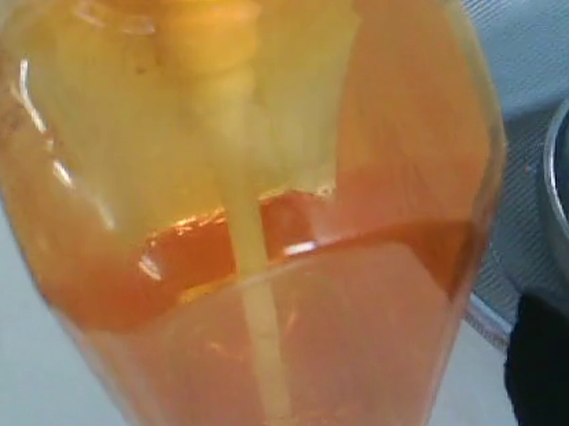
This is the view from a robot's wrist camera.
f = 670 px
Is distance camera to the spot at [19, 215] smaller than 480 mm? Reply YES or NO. YES
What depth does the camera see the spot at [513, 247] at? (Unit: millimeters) 296
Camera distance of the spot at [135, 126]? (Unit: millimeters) 349
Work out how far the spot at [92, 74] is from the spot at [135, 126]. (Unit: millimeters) 51
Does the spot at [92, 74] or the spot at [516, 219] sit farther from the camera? spot at [92, 74]
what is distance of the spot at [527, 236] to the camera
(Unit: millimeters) 295
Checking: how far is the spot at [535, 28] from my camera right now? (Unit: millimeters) 336
